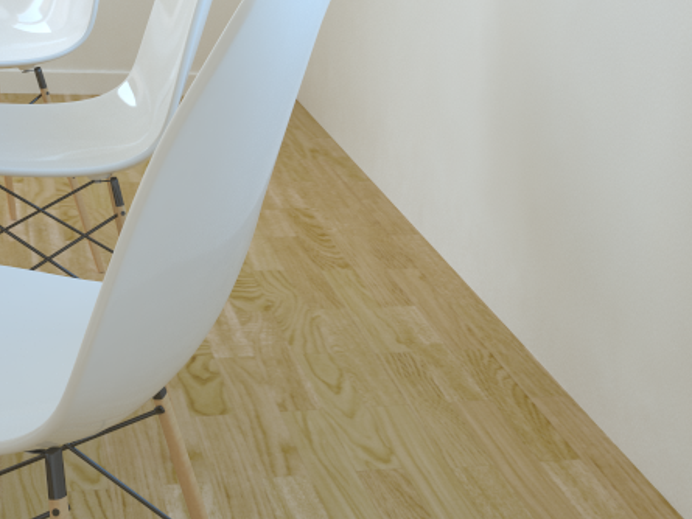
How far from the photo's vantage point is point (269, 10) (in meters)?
1.13

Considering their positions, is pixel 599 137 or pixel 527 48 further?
pixel 527 48

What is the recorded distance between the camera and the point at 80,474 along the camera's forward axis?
215 cm

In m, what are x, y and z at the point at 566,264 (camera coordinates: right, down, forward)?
(0.41, 0.01, 2.52)

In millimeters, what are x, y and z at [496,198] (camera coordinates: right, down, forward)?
(315, -128, 2859)

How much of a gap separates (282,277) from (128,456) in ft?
2.85

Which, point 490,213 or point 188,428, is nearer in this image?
point 188,428

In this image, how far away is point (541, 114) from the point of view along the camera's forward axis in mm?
2614

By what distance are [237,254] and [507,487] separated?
0.99 m

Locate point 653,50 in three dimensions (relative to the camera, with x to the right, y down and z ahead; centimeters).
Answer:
(49, -33, 217)

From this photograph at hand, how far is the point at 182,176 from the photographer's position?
1.14 m

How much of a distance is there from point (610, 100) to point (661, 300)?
37 centimetres

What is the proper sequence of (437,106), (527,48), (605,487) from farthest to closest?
1. (437,106)
2. (527,48)
3. (605,487)

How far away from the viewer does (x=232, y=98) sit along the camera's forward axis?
45.1 inches

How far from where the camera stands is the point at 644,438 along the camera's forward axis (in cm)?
225

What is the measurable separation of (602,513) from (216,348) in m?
0.83

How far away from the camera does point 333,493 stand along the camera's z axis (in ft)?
7.02

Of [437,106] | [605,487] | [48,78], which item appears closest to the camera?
[605,487]

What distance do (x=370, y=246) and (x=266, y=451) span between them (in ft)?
3.49

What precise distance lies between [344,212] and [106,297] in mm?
2368

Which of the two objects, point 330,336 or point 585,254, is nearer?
point 585,254

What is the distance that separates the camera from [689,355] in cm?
209

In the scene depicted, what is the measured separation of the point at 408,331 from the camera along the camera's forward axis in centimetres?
277
